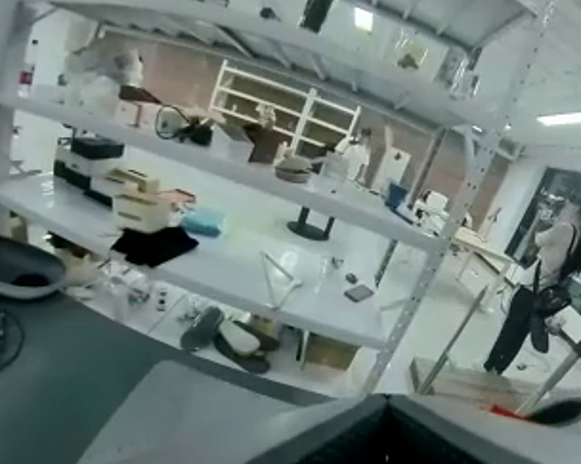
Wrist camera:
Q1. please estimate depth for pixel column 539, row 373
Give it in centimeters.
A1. 186.1 centimeters

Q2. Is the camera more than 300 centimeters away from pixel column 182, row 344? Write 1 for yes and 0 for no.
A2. 0

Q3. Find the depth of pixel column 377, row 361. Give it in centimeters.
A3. 99.9 centimeters

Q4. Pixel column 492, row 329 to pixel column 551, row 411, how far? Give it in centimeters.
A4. 315.9 centimeters

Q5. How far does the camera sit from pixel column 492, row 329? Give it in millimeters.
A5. 2500 millimeters

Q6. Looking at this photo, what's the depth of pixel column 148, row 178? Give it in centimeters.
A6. 150.4 centimeters

